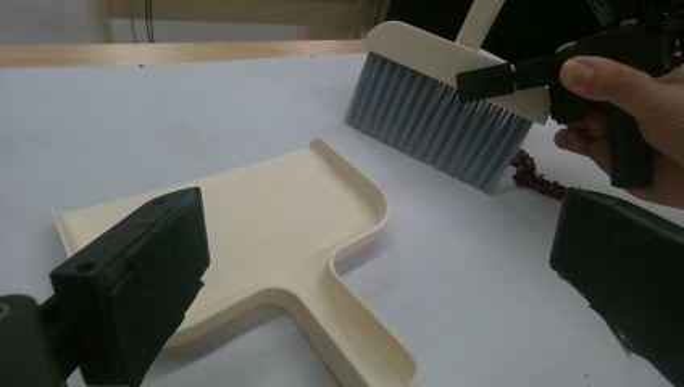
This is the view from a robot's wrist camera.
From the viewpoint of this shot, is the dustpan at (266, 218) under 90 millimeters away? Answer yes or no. No
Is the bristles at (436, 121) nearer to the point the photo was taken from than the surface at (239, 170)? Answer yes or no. No
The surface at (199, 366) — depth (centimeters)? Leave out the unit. 15
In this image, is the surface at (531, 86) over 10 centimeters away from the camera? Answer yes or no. Yes
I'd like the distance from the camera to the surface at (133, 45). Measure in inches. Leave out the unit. 16
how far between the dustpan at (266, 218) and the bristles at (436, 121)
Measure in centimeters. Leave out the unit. 17
